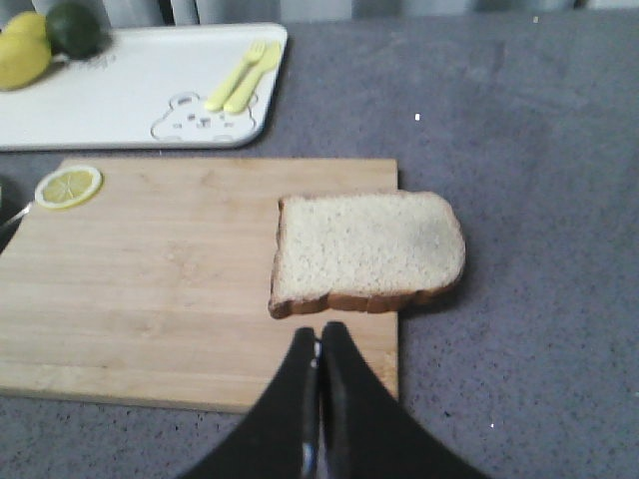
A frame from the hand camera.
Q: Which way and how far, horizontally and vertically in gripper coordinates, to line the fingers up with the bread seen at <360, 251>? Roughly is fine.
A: 1 inch to the right / 3 inches down
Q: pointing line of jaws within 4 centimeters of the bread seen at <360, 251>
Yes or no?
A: No
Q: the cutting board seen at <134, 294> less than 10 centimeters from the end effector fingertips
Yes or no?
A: No
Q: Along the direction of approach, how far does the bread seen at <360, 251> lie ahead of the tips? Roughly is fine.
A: 9 inches
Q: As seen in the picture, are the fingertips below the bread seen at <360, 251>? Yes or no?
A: Yes
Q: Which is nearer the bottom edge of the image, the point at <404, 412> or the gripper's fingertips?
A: The point at <404, 412>
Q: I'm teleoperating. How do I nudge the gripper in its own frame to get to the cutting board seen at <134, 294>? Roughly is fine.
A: 5 inches to the left / 4 inches down / 9 inches forward
